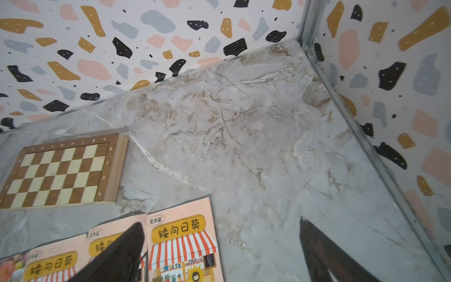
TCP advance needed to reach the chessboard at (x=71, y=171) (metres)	0.175
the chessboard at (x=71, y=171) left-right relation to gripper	left
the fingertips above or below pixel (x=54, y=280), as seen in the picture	above
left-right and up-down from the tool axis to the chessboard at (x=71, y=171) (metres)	left 0.286; down 0.095
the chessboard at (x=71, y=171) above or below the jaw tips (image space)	above
